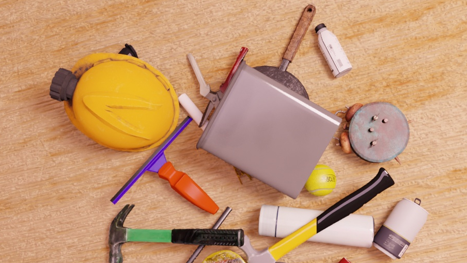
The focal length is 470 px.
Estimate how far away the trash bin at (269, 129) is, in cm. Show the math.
Edges: (217, 103), (317, 162)
Actual span across the view ≈ 23.1 cm
Apparent span = √((317 - 217)² + (162 - 103)²) = 116 px
Distance = focal length × actual span / apparent span = 470 × 23.1 / 116 = 93.6 cm
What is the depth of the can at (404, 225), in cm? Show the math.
Edges: (420, 199), (383, 253)
Actual span across the view ≈ 13.0 cm
Apparent span = √((420 - 383)² + (253 - 199)²) = 65 px
Distance = focal length × actual span / apparent span = 470 × 13.0 / 65 = 94.0 cm
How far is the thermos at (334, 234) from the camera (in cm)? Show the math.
Edges: (258, 220), (374, 233)
Actual span across the view ≈ 23.8 cm
Apparent span = √((374 - 258)² + (233 - 220)²) = 117 px
Distance = focal length × actual span / apparent span = 470 × 23.8 / 117 = 95.6 cm
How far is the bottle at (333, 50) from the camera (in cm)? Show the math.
Edges: (318, 24), (344, 74)
Actual span across the view ≈ 11.9 cm
Apparent span = √((344 - 318)² + (74 - 24)²) = 56 px
Distance = focal length × actual span / apparent span = 470 × 11.9 / 56 = 99.9 cm
